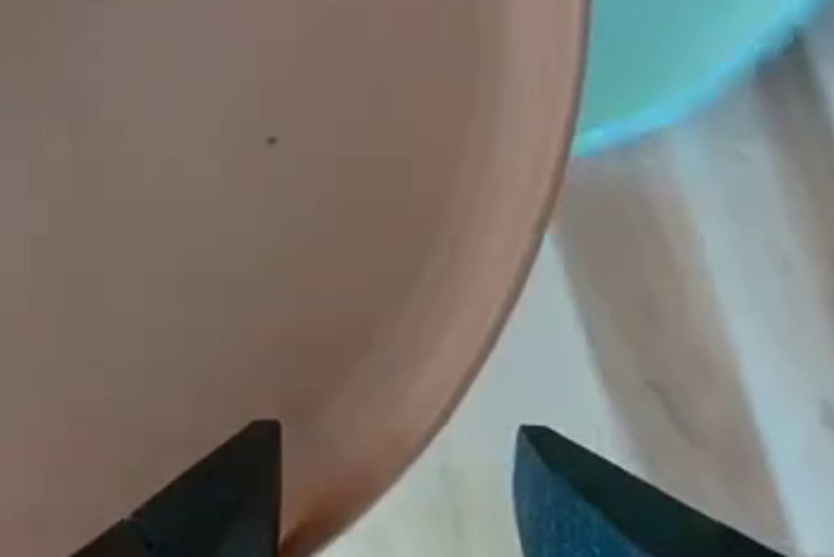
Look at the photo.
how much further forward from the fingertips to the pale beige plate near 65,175 3.6 cm.
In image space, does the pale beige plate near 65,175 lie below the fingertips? No.
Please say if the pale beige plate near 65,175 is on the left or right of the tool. Left.
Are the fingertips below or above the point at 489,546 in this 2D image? Above.
